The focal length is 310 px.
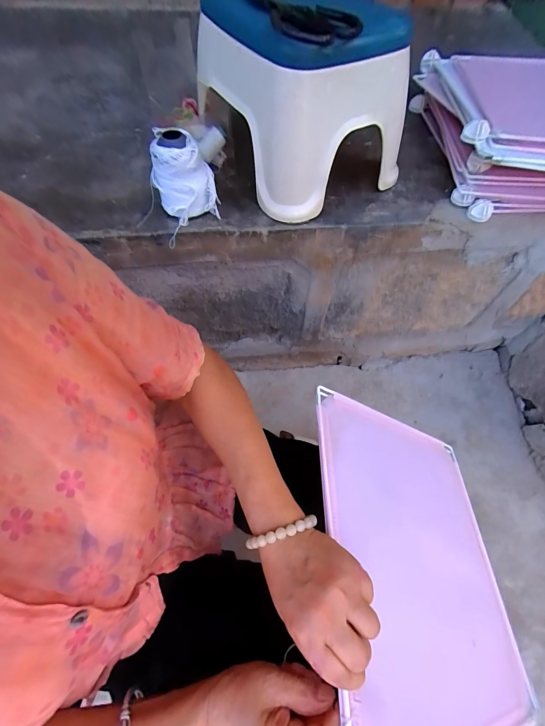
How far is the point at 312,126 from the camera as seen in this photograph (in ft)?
1.534

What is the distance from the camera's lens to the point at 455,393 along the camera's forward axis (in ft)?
2.842

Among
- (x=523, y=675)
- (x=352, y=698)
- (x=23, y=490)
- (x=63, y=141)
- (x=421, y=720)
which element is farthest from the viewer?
(x=63, y=141)

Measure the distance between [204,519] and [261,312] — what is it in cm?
42.7

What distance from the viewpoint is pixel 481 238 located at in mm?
545

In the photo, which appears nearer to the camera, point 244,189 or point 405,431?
point 405,431

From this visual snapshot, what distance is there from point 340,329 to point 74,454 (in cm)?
63.6

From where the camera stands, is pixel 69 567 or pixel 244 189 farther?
pixel 244 189

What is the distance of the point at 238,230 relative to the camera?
49.0 cm

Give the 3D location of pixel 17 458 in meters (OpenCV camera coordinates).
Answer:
(-0.151, 0.058, 0.183)

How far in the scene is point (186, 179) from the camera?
0.443 m

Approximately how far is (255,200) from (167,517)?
0.484m

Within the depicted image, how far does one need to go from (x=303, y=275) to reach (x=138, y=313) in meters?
0.372

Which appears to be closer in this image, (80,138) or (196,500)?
(196,500)

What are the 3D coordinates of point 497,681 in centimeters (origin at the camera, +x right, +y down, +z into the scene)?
(26.0, 36.9, 32.3)

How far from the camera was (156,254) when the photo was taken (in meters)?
0.505

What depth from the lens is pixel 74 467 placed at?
0.200 m

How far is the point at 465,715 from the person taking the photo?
0.894ft

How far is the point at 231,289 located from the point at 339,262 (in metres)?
0.208

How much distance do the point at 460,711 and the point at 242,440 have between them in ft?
1.113

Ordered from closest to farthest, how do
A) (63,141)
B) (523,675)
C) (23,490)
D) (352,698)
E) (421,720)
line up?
(23,490)
(352,698)
(421,720)
(523,675)
(63,141)

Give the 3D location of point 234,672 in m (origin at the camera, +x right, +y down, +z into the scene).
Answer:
(-0.033, 0.271, 0.249)

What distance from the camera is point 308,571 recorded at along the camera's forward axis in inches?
9.54
